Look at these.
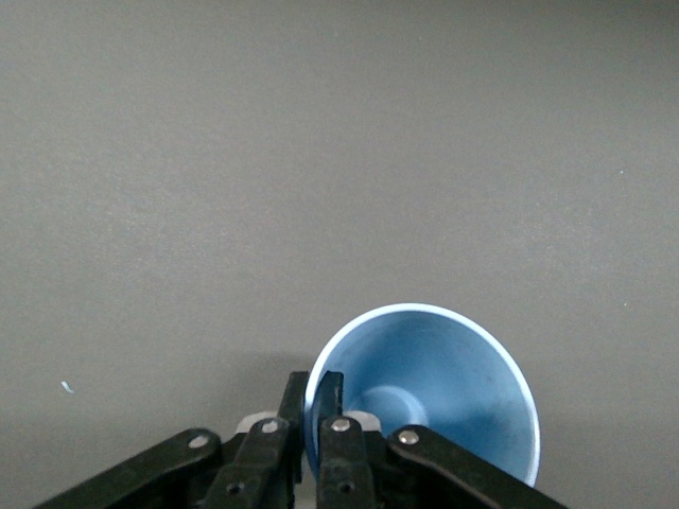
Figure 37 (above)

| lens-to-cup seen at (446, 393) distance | 198mm |
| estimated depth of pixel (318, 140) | 258mm |
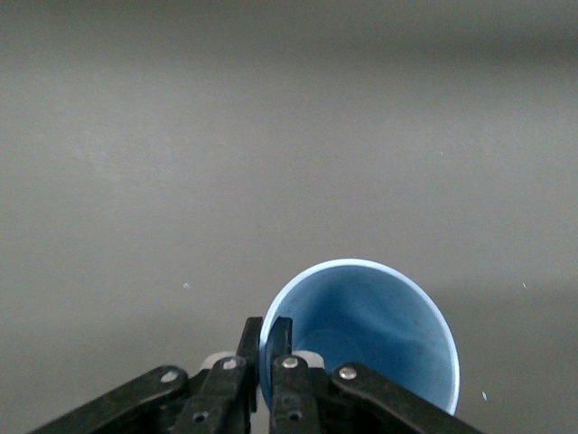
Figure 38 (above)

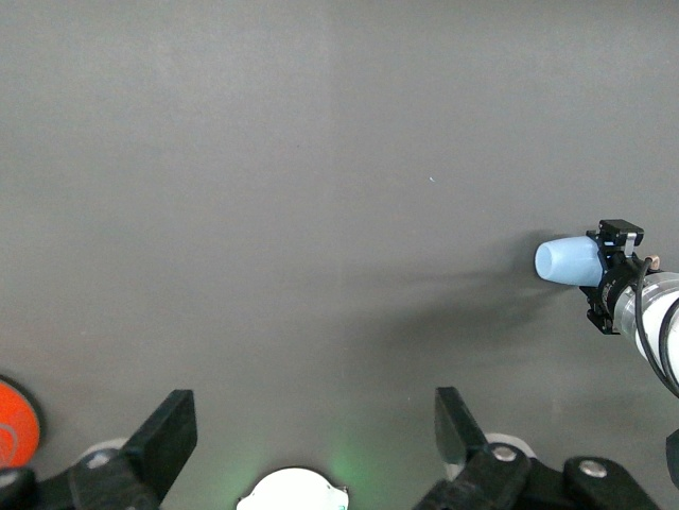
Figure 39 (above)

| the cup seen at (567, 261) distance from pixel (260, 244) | 424mm |
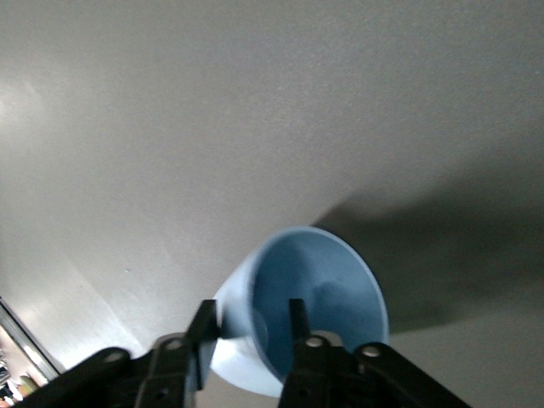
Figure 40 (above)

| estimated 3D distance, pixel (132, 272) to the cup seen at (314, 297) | 252mm |
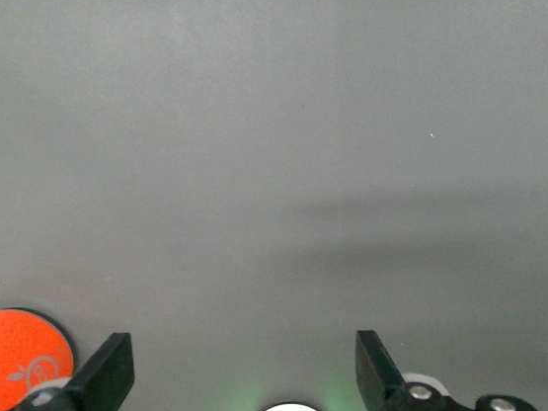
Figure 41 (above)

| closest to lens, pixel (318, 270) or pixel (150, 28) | Pixel (150, 28) |
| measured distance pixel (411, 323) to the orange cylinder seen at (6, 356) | 618mm |
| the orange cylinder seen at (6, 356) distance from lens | 528mm |
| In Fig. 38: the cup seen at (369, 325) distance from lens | 209mm |
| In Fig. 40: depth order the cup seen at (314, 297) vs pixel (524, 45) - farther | The cup seen at (314, 297) |
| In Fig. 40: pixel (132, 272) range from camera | 361mm |
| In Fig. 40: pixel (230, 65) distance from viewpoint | 168mm |
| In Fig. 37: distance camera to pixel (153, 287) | 238mm |
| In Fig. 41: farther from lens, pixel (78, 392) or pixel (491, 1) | Pixel (491, 1) |
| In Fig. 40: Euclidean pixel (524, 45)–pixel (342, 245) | 105mm |
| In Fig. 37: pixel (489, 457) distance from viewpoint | 163mm |
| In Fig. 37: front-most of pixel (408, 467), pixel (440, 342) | Pixel (408, 467) |
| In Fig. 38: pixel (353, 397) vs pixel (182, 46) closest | Pixel (353, 397) |
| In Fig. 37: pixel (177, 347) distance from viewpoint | 234mm |
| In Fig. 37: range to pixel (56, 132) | 246mm |
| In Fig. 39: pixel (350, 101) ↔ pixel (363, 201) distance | 134mm |
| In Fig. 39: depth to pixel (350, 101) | 544mm |
